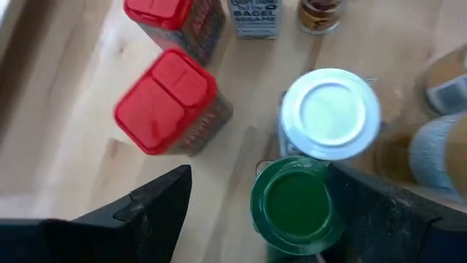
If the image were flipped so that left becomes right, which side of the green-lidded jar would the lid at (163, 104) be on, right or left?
right
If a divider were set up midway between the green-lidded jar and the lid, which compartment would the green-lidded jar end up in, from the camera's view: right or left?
right
